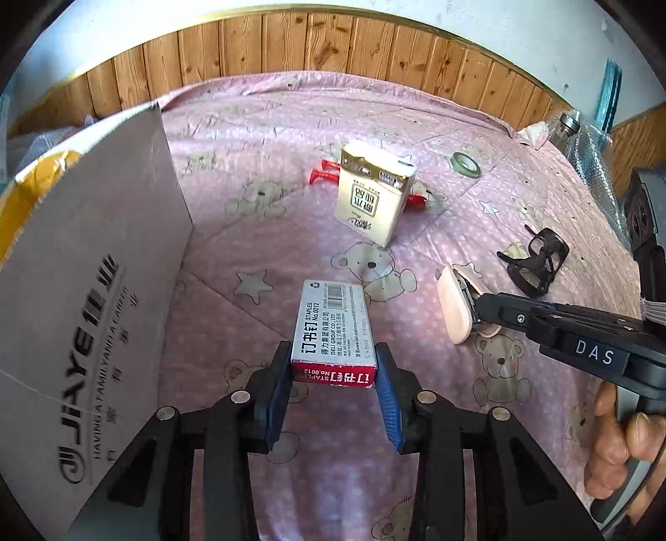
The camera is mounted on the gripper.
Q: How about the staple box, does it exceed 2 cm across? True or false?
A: True
